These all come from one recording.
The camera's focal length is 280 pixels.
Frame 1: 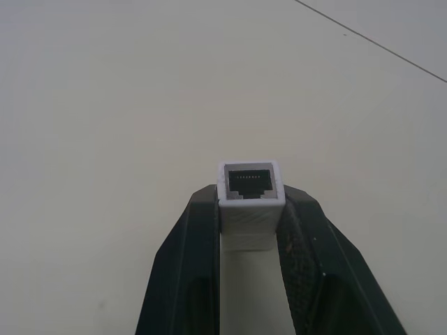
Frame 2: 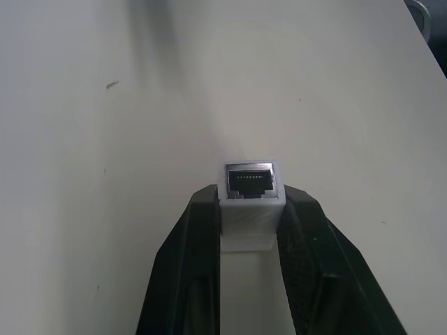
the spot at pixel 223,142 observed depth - 5.3 in
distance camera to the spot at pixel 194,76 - 6.0 in
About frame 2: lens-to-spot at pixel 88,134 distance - 5.5 in
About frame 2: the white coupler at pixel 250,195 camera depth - 3.3 in
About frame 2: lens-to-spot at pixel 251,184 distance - 3.3 in
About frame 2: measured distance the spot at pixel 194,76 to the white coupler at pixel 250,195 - 3.7 in
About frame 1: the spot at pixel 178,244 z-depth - 2.6 in
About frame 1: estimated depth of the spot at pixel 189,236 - 2.6 in
